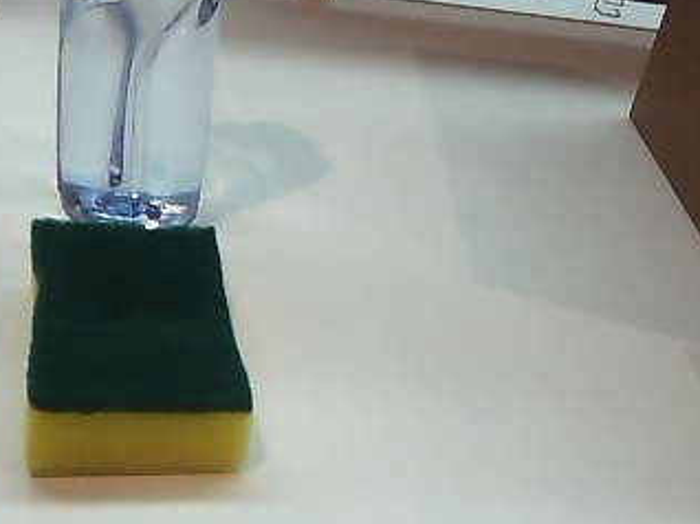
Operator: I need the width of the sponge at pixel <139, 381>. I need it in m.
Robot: Close to 0.067 m.
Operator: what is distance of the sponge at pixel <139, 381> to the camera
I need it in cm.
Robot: Close to 31.7 cm.
